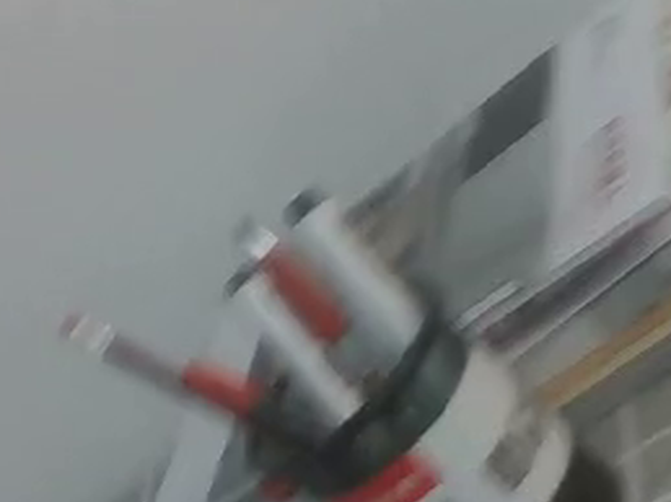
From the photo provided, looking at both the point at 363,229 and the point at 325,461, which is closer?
the point at 325,461

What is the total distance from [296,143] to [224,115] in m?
0.041

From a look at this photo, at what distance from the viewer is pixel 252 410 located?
53.1 cm

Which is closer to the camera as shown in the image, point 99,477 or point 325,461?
point 325,461

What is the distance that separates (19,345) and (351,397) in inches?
16.58

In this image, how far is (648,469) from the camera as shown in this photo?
1.773 ft

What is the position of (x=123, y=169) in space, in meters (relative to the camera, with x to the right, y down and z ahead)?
(-0.115, -0.044, 0.857)

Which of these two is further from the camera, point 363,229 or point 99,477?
point 99,477

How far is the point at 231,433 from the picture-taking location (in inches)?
27.90

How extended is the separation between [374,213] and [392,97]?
7.1cm

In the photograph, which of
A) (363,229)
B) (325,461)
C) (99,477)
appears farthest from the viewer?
(99,477)

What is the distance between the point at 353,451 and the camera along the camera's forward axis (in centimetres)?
50.4

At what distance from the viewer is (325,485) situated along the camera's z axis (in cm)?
51.4

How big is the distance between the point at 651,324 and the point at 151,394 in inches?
16.98

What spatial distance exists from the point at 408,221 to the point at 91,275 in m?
0.237

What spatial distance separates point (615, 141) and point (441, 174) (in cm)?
14.6

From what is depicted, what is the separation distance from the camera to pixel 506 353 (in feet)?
1.938

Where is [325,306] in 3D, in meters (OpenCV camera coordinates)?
(-0.004, 0.020, 0.563)

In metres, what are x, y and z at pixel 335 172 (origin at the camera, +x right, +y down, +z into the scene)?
(0.000, -0.042, 0.847)

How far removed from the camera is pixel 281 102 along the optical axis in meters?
0.829

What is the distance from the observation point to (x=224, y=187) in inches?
33.77

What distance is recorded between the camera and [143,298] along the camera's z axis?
2.951 feet

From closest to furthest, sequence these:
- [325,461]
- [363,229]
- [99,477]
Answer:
[325,461] < [363,229] < [99,477]
